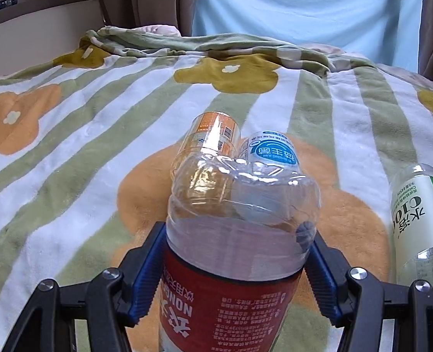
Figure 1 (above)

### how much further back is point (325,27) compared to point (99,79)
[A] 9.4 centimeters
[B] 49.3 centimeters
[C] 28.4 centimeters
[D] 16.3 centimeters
[C]

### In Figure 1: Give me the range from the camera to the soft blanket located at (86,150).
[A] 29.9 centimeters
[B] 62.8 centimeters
[A]

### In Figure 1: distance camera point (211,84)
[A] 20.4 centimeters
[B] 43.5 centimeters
[B]

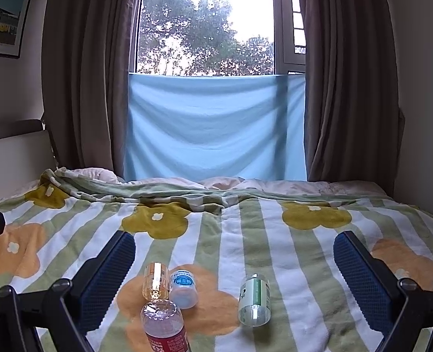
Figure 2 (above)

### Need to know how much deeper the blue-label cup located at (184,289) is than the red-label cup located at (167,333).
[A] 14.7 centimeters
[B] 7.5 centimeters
[A]

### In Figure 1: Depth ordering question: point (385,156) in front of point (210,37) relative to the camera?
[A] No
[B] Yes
[B]

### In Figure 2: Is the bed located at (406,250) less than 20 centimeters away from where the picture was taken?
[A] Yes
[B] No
[B]

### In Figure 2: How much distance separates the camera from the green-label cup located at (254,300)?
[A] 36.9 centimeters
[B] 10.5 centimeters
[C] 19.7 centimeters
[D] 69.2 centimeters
[A]

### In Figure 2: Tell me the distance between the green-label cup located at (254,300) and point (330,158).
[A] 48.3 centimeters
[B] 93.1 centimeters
[B]

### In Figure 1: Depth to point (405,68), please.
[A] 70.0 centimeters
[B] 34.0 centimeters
[A]

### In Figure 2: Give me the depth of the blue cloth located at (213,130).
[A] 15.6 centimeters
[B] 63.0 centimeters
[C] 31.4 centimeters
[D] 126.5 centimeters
[D]

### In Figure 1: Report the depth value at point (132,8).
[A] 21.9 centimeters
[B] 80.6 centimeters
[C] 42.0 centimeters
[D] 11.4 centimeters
[B]

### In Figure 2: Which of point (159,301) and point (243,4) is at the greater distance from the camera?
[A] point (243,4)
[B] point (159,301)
[A]

